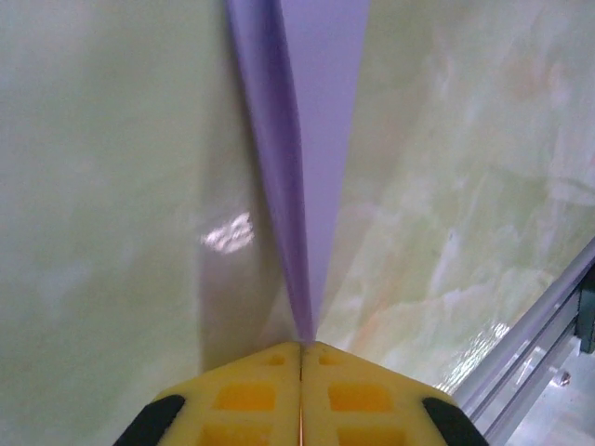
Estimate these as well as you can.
Please tell me the depth of the paper located at (x=316, y=139) as seen from the camera.
8.2 centimeters.
What's the depth to pixel (x=182, y=291)?
7.2 centimeters.
I wonder if pixel (x=546, y=85) is further away from the camera than pixel (x=304, y=386).
Yes.
Depth-wise, which is further back, pixel (x=171, y=333) or pixel (x=450, y=365)?
Pixel (x=450, y=365).
Estimate the distance from the camera to pixel (x=297, y=321).
9.2 centimeters.
Camera-to-pixel (x=279, y=286) range?
8.6 centimeters.
how far pixel (x=279, y=286) from the paper located at (x=316, y=139)
3.5 centimeters.
